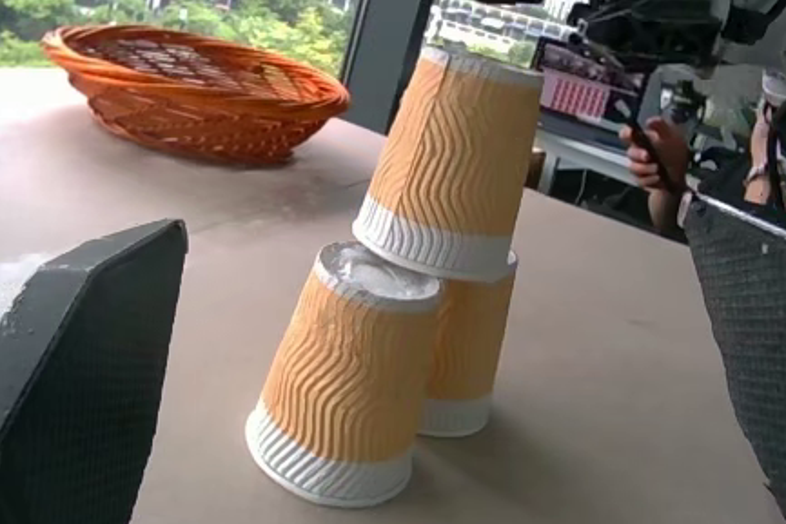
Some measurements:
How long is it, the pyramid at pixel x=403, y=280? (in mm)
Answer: Maybe 181 mm.
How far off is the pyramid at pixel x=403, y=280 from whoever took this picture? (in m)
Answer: Close to 0.289 m.
